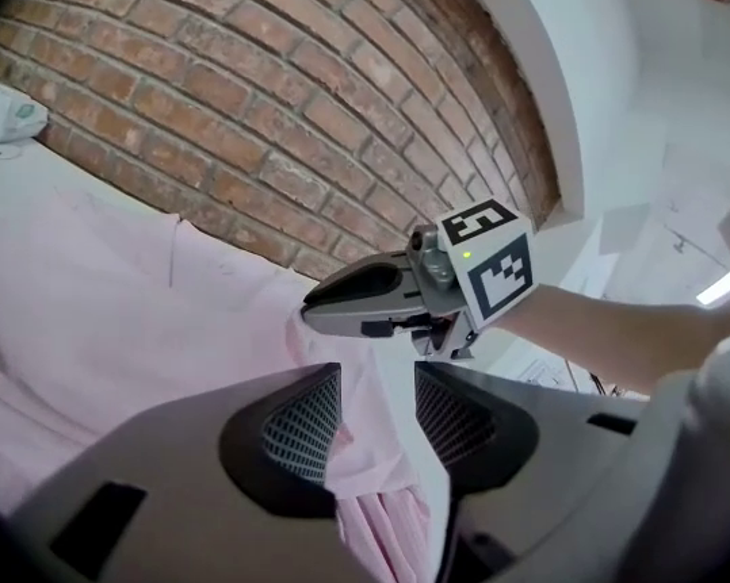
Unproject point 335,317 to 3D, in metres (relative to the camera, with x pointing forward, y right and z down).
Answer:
(0.161, -0.023, 0.020)

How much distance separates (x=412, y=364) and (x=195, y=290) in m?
0.329

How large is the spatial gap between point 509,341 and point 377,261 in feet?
2.234

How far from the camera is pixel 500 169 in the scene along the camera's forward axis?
1.317 feet

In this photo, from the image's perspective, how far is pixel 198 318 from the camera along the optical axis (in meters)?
0.159

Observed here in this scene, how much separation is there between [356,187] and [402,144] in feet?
0.387

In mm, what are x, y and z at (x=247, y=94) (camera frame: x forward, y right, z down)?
(189, -175, -272)

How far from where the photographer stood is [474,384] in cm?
7.0

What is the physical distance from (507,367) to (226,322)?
938 mm

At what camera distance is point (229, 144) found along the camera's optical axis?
0.225 meters

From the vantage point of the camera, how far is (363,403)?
198mm

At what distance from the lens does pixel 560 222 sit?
1.820 ft

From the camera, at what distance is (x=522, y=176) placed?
43.8cm

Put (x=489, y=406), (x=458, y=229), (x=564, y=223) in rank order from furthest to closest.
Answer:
(x=564, y=223) → (x=458, y=229) → (x=489, y=406)

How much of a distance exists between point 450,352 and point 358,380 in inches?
4.24

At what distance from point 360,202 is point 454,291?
274 mm

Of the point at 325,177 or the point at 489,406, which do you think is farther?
the point at 325,177

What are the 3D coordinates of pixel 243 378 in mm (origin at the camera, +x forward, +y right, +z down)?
(148, -97, 71)

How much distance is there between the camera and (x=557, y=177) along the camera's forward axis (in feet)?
1.572

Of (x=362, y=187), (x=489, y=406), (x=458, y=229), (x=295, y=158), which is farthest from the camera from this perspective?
(x=362, y=187)

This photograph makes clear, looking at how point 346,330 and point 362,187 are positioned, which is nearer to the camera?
point 346,330

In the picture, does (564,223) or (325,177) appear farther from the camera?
(564,223)

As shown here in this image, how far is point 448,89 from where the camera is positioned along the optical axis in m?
0.258
